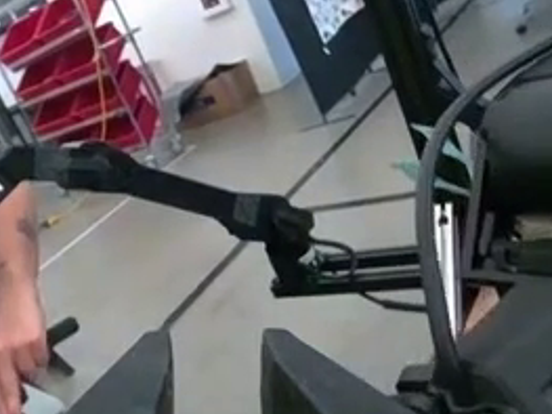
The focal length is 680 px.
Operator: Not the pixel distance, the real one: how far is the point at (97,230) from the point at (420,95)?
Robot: 4.32 m
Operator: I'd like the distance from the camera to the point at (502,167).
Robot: 0.29 m
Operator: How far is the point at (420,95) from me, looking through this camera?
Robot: 0.74 m
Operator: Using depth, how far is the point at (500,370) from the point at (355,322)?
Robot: 2.28 m
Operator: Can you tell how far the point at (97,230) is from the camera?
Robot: 4.80 m
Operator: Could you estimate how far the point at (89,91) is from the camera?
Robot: 5.49 m
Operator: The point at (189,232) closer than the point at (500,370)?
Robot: no
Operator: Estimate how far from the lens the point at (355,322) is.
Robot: 2.48 m
